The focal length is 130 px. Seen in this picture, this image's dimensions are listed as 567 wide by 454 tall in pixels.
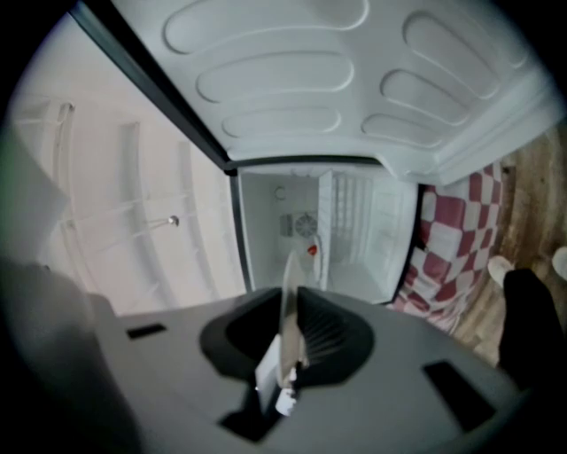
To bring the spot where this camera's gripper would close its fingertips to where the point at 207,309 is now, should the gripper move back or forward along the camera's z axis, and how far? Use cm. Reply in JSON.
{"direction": "back", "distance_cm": 4.7}

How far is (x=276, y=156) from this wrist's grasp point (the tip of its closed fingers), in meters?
0.182

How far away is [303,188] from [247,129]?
328 mm

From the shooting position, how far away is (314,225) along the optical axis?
47.8cm

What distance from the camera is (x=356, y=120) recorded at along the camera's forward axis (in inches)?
4.96

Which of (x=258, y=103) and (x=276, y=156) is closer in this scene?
(x=258, y=103)

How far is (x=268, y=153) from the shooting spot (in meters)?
0.179

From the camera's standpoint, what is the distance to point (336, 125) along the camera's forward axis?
14.0 centimetres

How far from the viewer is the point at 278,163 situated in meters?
0.213

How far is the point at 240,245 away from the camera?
30.5cm

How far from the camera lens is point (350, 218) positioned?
473 millimetres

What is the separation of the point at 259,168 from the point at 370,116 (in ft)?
0.703

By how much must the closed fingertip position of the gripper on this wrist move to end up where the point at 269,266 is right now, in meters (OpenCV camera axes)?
(-0.054, 0.096, 0.350)

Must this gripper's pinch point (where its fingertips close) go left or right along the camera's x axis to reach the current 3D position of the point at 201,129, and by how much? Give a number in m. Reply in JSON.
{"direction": "left", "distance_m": 0.100}

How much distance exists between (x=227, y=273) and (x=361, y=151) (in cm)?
414.2

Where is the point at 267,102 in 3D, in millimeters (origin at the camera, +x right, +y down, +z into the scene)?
(-21, -129, 110)

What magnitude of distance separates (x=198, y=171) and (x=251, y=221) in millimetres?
3561

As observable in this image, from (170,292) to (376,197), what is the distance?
354.8 cm

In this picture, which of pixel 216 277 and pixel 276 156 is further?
pixel 216 277

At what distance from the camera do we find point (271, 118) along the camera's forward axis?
0.436ft

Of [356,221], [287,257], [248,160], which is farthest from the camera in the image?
[287,257]

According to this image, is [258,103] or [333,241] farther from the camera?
[333,241]

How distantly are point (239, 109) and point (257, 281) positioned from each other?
1.219 feet

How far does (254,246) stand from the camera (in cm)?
33.8

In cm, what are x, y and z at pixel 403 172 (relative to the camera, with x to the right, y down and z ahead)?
(17.9, -8.0, 15.7)

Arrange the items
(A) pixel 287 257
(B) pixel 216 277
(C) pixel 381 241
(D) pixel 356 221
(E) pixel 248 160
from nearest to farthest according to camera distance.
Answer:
1. (E) pixel 248 160
2. (C) pixel 381 241
3. (D) pixel 356 221
4. (A) pixel 287 257
5. (B) pixel 216 277

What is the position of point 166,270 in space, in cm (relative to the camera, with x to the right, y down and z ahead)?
(-240.7, 93.3, 204.7)
